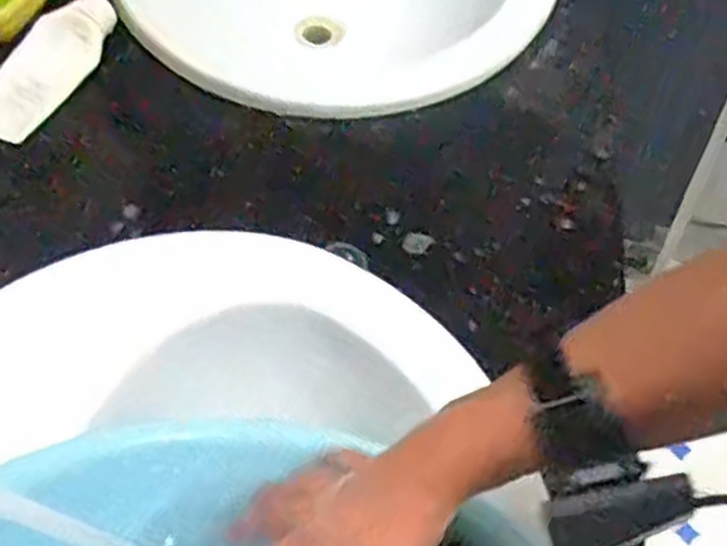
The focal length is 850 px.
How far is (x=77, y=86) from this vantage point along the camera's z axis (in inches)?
27.96

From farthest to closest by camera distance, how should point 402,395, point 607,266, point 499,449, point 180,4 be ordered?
point 180,4 → point 607,266 → point 402,395 → point 499,449

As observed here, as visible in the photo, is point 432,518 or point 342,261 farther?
point 342,261

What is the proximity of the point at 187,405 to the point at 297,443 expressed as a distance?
78 mm

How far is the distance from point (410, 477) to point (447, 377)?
0.16 meters

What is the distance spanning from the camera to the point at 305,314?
59.3 cm

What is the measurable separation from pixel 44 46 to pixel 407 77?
43.5cm

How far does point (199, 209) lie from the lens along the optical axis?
2.199 ft

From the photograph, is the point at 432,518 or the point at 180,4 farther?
the point at 180,4

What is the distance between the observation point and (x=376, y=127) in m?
0.72

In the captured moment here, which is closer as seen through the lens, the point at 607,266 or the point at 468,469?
the point at 468,469

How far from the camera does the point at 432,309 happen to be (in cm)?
63.7

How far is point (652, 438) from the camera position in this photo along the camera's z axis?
1.320 feet

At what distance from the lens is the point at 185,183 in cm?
68.5

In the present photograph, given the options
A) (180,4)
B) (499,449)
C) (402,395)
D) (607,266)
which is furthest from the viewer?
(180,4)

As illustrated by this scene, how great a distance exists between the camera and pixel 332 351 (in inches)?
23.12

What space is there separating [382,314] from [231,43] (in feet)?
1.63

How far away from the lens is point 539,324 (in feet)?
2.05

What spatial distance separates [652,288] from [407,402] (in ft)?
0.72

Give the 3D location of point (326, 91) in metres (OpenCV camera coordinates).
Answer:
(-0.043, -0.215, 1.010)

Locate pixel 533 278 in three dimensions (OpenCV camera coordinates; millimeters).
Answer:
(131, 4, 653)

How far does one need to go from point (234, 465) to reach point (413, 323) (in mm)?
157

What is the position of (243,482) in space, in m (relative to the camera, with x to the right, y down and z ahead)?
(-0.079, 0.138, 0.556)
